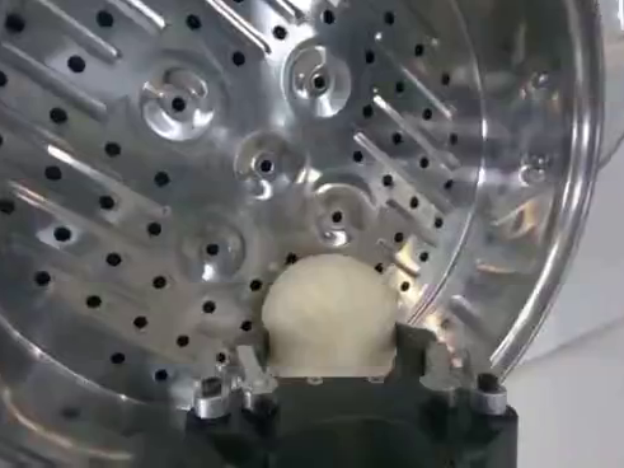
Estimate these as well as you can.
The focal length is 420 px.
> Could you work out the distance between pixel (548, 274) and the perforated tray at (162, 191) in inches? Answer in JSON.
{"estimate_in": 8.2}
> depth of the perforated tray at (162, 191)
[inches] Answer in JSON.
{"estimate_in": 8.2}
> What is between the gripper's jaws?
A smooth, pale, rounded object, like a bun
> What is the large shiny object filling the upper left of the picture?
A perforated metal steamer tray
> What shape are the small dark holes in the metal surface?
Round
